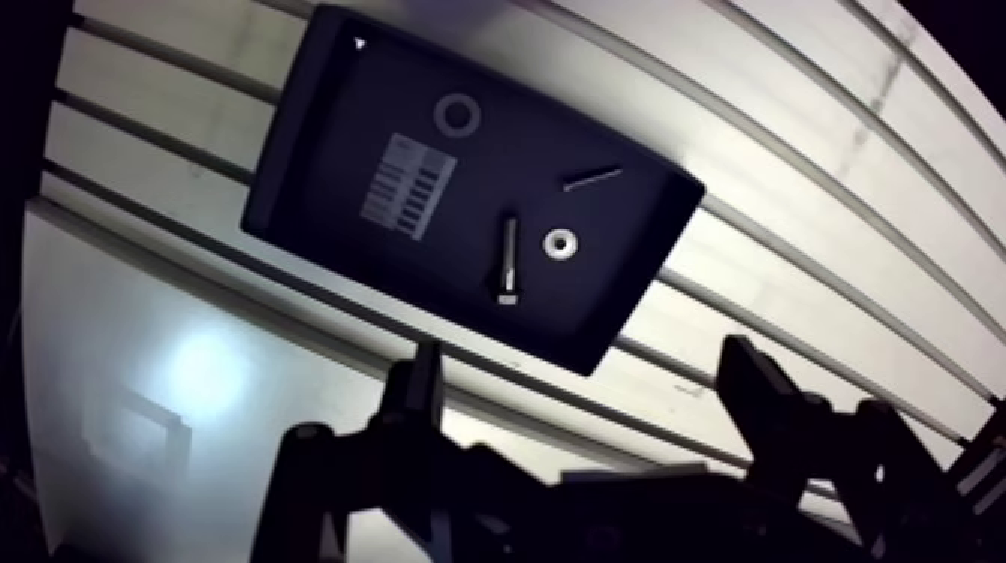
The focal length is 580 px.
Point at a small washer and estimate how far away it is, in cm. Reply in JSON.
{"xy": [458, 123], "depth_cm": 28.3}
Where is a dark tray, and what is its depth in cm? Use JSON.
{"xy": [354, 132], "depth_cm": 28.6}
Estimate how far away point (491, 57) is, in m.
0.274
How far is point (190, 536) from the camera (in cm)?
42.5
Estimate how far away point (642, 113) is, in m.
0.284
